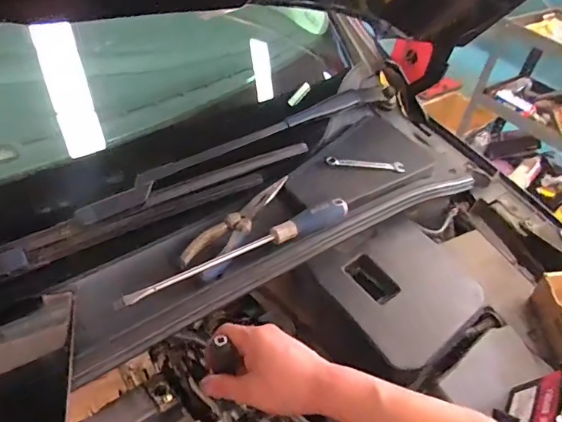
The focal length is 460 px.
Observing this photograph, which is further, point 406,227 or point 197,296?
point 406,227

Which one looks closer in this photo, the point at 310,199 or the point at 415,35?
the point at 310,199

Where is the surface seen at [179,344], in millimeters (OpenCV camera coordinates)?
(-143, 188, 657)

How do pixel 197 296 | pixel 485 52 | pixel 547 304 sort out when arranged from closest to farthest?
pixel 197 296 < pixel 547 304 < pixel 485 52

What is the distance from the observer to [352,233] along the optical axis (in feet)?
2.08

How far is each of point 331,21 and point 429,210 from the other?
46.1 cm

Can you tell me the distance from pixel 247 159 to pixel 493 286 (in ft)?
1.54

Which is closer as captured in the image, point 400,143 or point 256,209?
point 256,209

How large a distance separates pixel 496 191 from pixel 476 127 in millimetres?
1696

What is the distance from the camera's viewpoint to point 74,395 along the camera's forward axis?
0.75 m

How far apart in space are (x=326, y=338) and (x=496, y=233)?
418 millimetres

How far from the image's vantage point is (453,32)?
85.4 centimetres

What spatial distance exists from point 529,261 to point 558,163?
169.9 cm

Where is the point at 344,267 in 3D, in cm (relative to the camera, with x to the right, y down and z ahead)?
(9.3, 8.3, 68.2)

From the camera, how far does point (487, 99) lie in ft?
7.21

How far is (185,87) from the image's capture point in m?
0.73

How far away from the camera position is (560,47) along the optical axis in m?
2.08

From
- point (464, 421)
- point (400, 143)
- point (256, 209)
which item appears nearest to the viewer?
point (464, 421)

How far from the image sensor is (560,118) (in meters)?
2.06

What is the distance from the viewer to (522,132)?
7.411 feet

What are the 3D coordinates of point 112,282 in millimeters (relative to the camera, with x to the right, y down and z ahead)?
(-192, 81, 529)

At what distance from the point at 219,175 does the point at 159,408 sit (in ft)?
1.04

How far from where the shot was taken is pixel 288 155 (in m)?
0.70
